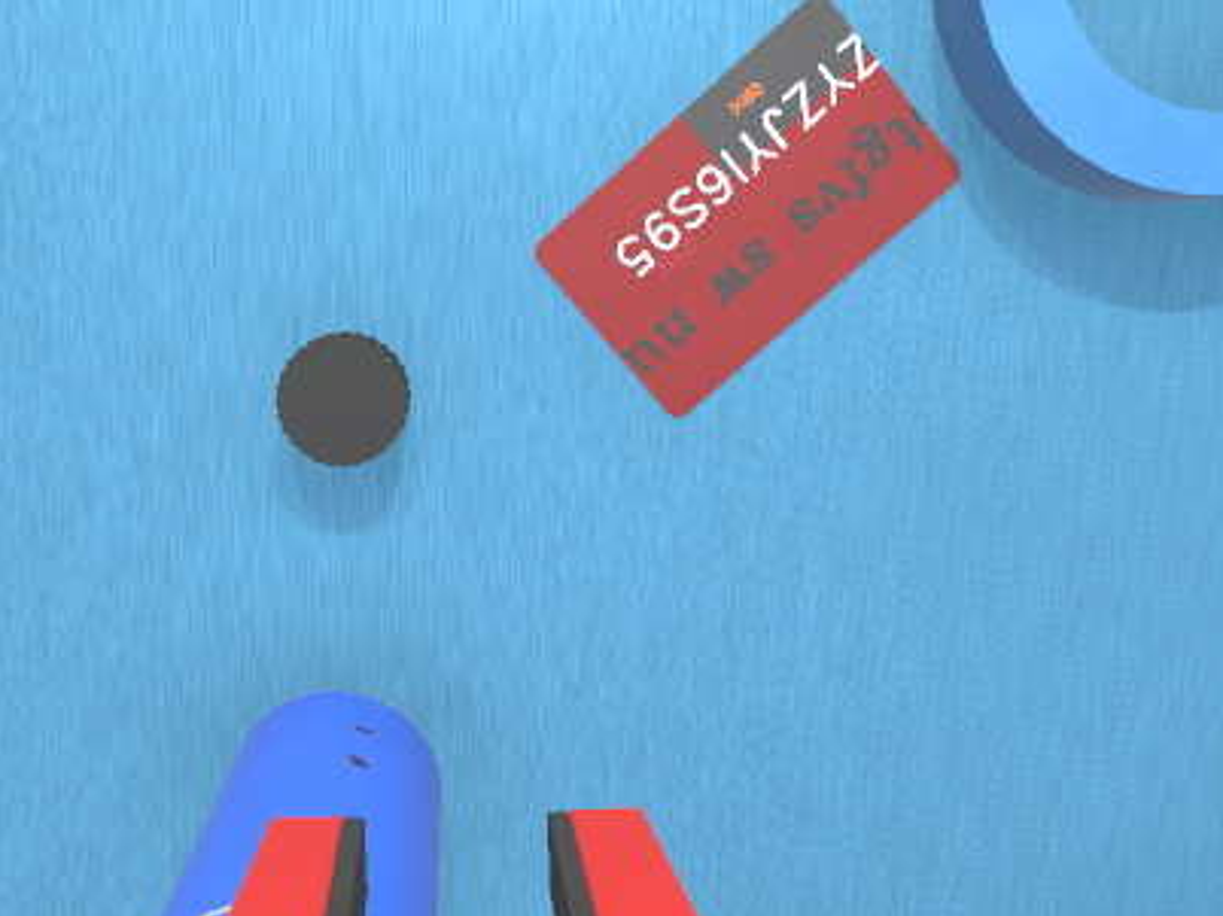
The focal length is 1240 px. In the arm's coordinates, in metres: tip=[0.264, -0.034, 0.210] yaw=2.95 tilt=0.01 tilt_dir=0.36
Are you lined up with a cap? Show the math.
Cap: at (342, 400)
Where the gripper would land: (456, 551)
Error right in the picture ~ -0.025 m
Error up in the picture ~ 0.040 m
Picture right, in the arm's axes = (cos(yaw), sin(yaw)) = (cos(2.95), sin(2.95)) = (-0.982, 0.190)
Picture up, in the arm's axes = (-sin(yaw), cos(yaw)) = (-0.190, -0.982)
Move = error right * picture right + error up * picture up = -0.025 * (-0.982, 0.190) + 0.040 * (-0.190, -0.982) = (0.017, -0.044) m
Target = tip + move = (0.264, -0.034) + (0.017, -0.044) = (0.281, -0.078) m
Distance to move = sqrt(0.017**2 + (-0.044)**2) = 0.047 m
Lined up (within 0.02 m)? 0.047 >= 0.02, so no
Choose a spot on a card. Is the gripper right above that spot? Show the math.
Card: at (749, 208)
Where the gripper would land: (456, 551)
Error right in the picture ~ 0.070 m
Error up in the picture ~ 0.080 m
Picture right, in the arm's axes = (cos(yaw), sin(yaw)) = (cos(2.95), sin(2.95)) = (-0.982, 0.190)
Picture up, in the arm's axes = (-sin(yaw), cos(yaw)) = (-0.190, -0.982)
Move = error right * picture right + error up * picture up = 0.070 * (-0.982, 0.190) + 0.080 * (-0.190, -0.982) = (-0.084, -0.065) m
Target = tip + move = (0.264, -0.034) + (-0.084, -0.065) = (0.180, -0.099) m
Distance to move = sqrt((-0.084)**2 + (-0.065)**2) = 0.106 m
Lined up (within 0.02 m)? 0.106 >= 0.02, so no
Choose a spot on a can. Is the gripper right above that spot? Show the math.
Can: at (296, 777)
Where the gripper would land: (456, 551)
Error right in the picture ~ -0.034 m
Error up in the picture ~ -0.033 m
Picture right, in the arm's axes = (cos(yaw), sin(yaw)) = (cos(2.95), sin(2.95)) = (-0.982, 0.190)
Picture up, in the arm's axes = (-sin(yaw), cos(yaw)) = (-0.190, -0.982)
Move = error right * picture right + error up * picture up = -0.034 * (-0.982, 0.190) + (-0.033) * (-0.190, -0.982) = (0.040, 0.026) m
Target = tip + move = (0.264, -0.034) + (0.040, 0.026) = (0.304, -0.008) m
Distance to move = sqrt(0.040**2 + 0.026**2) = 0.048 m
Lined up (within 0.02 m)? 0.048 >= 0.02, so no
